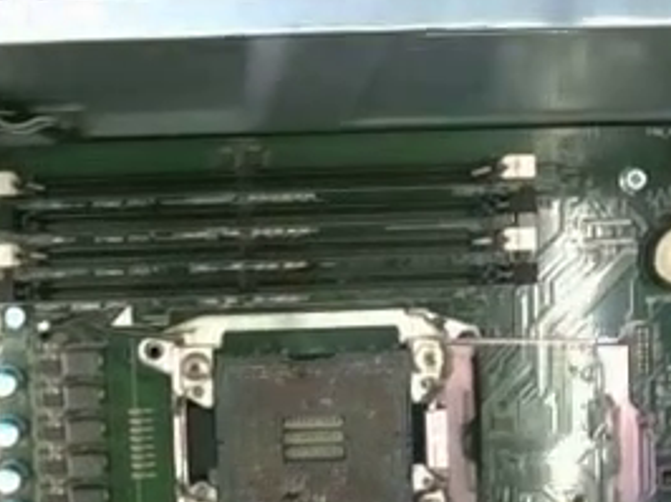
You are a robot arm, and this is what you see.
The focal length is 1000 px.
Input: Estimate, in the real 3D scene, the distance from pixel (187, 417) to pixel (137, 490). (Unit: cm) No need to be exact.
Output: 3 centimeters.
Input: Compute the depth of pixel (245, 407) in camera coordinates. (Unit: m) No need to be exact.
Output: 0.30 meters.
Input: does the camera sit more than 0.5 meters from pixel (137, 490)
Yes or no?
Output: No.
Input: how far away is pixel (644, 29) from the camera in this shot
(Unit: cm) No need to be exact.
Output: 16 centimeters.
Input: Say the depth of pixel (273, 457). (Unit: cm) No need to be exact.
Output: 30 centimeters.
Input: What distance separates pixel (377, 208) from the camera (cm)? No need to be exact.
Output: 31 centimeters.
